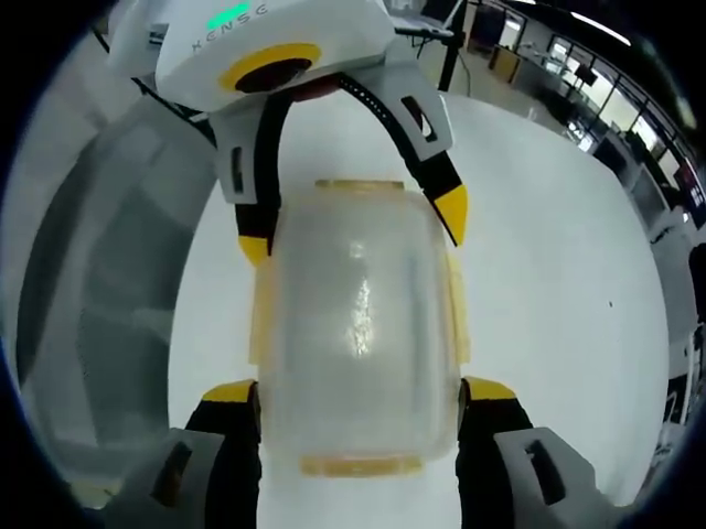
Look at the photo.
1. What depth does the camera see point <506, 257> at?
22.3 cm
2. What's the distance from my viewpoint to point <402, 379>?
14.2 cm
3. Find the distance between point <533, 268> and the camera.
22.0 cm
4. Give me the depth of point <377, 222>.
18.0 cm
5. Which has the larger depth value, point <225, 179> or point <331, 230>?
point <331, 230>
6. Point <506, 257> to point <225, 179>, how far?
26.9 cm
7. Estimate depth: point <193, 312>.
18.8 cm
